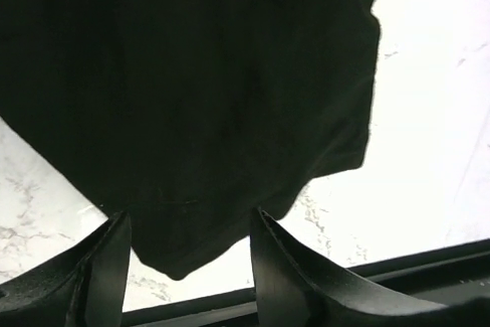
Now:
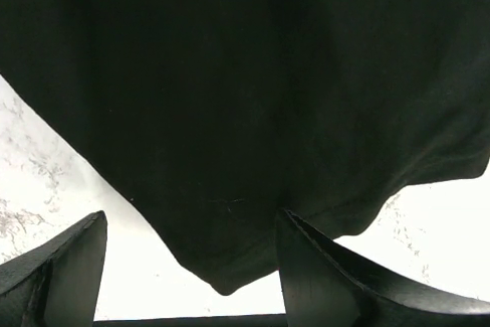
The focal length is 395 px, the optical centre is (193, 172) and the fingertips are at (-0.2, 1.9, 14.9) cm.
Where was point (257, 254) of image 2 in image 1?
[207, 246]
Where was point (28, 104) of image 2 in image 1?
[13, 129]
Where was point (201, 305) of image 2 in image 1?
[157, 295]
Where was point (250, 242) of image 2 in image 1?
[202, 237]
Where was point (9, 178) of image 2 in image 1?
out of view
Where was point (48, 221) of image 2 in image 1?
[20, 234]
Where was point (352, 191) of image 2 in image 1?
[277, 187]
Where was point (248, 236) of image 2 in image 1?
[200, 232]
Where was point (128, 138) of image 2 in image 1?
[101, 154]
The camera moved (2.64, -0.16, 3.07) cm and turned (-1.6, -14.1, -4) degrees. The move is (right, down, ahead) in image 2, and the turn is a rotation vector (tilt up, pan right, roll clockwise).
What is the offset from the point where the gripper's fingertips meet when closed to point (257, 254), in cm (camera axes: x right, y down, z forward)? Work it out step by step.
Same point in image 1: (207, 246)
Lens distortion: small
With the camera's turn undone = (207, 246) rotated by (1.6, 14.1, 4) degrees = (302, 242)
Shift in x = 302 − 257 = 45 px
Pixels from centre = 302 − 193 = 109 px
Depth = (focal length × move right − pixels from centre × move ahead) / shift = (395 × 2.64 − 109 × 3.07) / 45 = (1042.8 − 334.63) / 45 = 708.17 / 45 = 15.7 cm
Right of the camera = (x − centre x) × depth / focal length = (257 − 193) × 15.7 / 395 = 2.5 cm
Down from the camera = (y − centre y) × depth / focal length = (254 − 172) × 15.7 / 395 = 3.3 cm
Offset = (right, down, depth) − fingertips = (2.5, 3.3, 15.7) − (-0.2, 1.9, 14.9) = (2.7, 1.4, 0.8) cm
Between the fingers? maybe
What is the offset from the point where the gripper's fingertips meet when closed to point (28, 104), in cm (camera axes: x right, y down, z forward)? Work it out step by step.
Same point in image 1: (13, 129)
Lens distortion: small
With the camera's turn undone = (13, 129) rotated by (1.6, 14.1, 4) degrees = (123, 113)
Shift in x = 123 − 28 = 95 px
Pixels from centre = 123 − 193 = -70 px
Depth = (focal length × move right − pixels from centre × move ahead) / shift = (395 × 2.64 − (-70) × 3.07) / 95 = (1042.8 − (-214.9)) / 95 = 1257.7 / 95 = 13.2 cm
Right of the camera = (x − centre x) × depth / focal length = (28 − 193) × 13.2 / 395 = -5.5 cm
Down from the camera = (y − centre y) × depth / focal length = (104 − 172) × 13.2 / 395 = -2.3 cm
Offset = (right, down, depth) − fingertips = (-5.5, -2.3, 13.2) − (-0.2, 1.9, 14.9) = (-5.3, -4.2, -1.7) cm
Between the fingers? no
